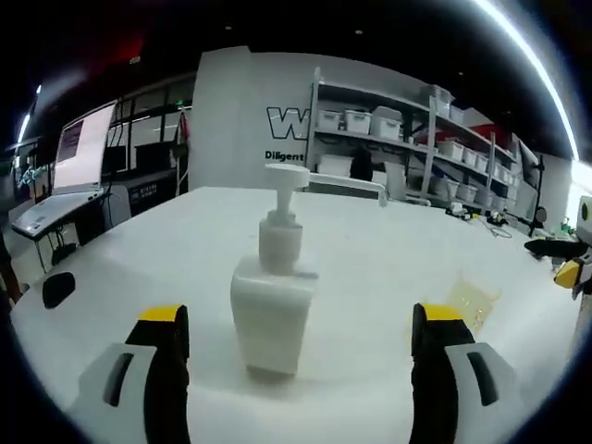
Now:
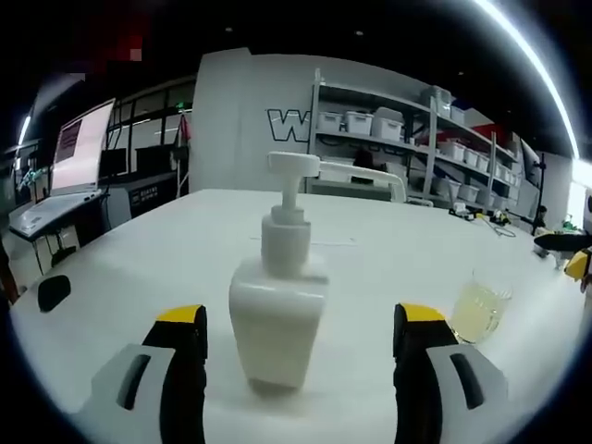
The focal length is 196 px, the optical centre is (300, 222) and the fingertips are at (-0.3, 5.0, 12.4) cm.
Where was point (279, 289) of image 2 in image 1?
[274, 283]
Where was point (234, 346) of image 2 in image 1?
[234, 334]
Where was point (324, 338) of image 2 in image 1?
[317, 329]
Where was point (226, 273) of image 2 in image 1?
[226, 269]
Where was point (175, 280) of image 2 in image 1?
[177, 276]
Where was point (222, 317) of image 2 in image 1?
[223, 309]
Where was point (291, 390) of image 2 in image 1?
[288, 377]
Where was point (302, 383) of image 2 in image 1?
[295, 370]
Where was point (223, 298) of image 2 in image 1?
[225, 291]
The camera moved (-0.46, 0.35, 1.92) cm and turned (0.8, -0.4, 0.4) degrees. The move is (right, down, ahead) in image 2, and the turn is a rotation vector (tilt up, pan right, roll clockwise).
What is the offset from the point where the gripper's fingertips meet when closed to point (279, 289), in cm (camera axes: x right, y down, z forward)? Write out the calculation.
Match in image 1: (274, 283)
Lens distortion: small
Corrected for the turn = (274, 283) rotated by (-0.8, 0.4, -0.4) degrees = (276, 286)
Disparity in x = 276 - 279 = -3 px, too small to triangulate
Depth ≈ 11.0 cm
Right of the camera = (x - centre x) · depth / focal length = (279 - 300) · 11.0 / 196 = -1.2 cm
Down from the camera = (y - centre y) · depth / focal length = (289 - 222) · 11.0 / 196 = 3.8 cm
Offset = (right, down, depth) - fingertips = (-1.2, 3.8, 11.0) - (-0.3, 5.0, 12.4) = (-0.9, -1.2, -1.4) cm
If I closed now, would that point be between the fingertips? maybe
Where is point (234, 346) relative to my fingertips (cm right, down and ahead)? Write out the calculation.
Match in image 1: (234, 334)
Lens distortion: too large to triangulate
Depth ≈ 18.0 cm
Right of the camera ≈ -7.5 cm
Down from the camera ≈ 13.9 cm
Offset = (right, down, depth) - fingertips = (-7.5, 13.9, 18.0) - (-0.3, 5.0, 12.4) = (-7.2, 8.9, 5.6) cm
If I closed now, would that point be between the fingertips? no
